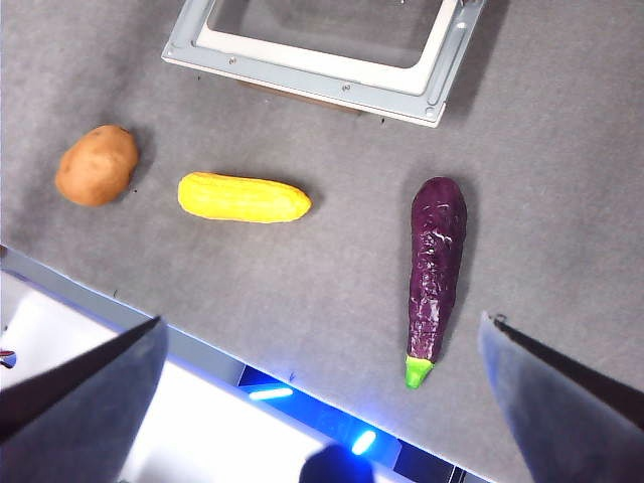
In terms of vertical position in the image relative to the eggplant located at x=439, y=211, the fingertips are further down.
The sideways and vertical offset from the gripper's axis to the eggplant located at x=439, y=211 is 0.08 m to the right and 0.03 m down.
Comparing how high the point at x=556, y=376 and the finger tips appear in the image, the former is lower.
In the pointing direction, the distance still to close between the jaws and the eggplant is 0.22 m.
